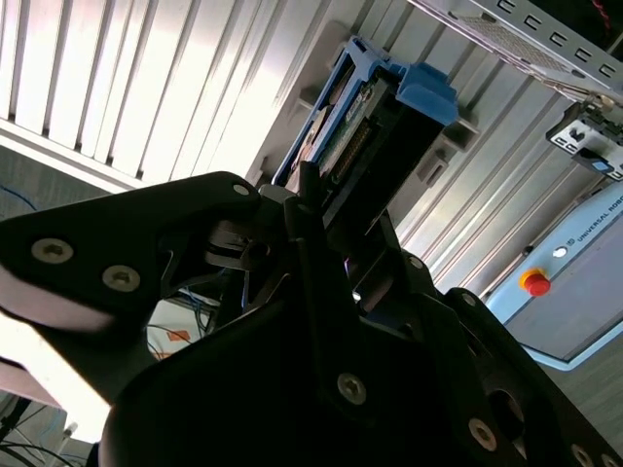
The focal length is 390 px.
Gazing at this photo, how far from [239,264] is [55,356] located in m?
0.053

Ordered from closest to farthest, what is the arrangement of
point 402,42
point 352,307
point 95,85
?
point 352,307 < point 402,42 < point 95,85

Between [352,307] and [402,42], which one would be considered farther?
[402,42]

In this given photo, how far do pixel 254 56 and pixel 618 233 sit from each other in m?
0.499

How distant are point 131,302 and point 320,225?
0.187 ft

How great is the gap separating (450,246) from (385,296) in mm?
455

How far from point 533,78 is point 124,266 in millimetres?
487

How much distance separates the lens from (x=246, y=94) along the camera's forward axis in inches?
17.45

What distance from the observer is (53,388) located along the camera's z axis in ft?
0.234

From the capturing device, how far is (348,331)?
0.258 feet

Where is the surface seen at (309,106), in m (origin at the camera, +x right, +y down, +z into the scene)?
(-0.002, -0.131, 0.405)

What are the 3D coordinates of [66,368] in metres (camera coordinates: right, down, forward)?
(-0.042, 0.024, 0.066)

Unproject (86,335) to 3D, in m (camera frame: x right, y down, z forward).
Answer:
(-0.040, 0.019, 0.069)

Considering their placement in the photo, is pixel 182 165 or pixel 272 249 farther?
pixel 182 165

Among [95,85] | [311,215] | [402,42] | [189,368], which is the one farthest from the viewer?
[95,85]

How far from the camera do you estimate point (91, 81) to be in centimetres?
43.9

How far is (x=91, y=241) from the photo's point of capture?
0.247 ft

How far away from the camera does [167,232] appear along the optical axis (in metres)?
0.089

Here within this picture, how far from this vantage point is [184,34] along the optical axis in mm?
412

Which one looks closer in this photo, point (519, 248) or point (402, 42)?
point (402, 42)

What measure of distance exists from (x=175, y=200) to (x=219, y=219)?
0.013m

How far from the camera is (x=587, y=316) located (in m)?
0.564

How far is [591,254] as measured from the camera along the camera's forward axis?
50.4 centimetres
